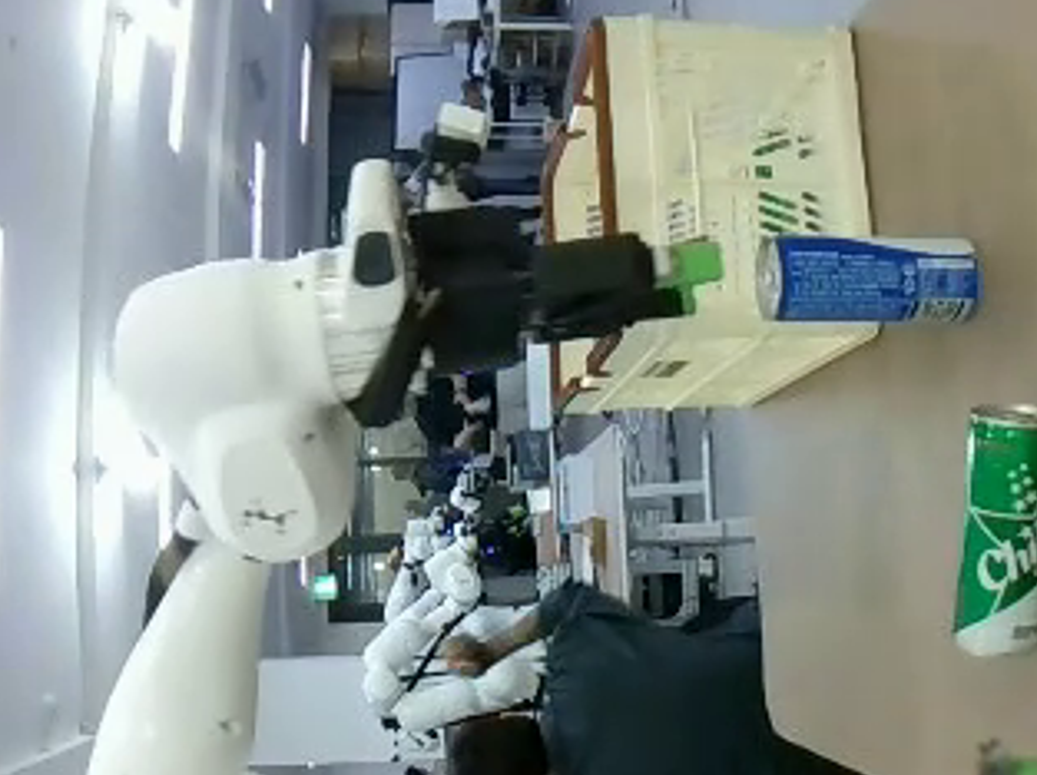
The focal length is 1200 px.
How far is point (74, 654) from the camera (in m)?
3.453
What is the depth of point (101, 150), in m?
3.726
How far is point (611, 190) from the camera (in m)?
0.835
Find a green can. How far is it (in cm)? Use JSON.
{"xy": [1015, 442], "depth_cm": 60.9}
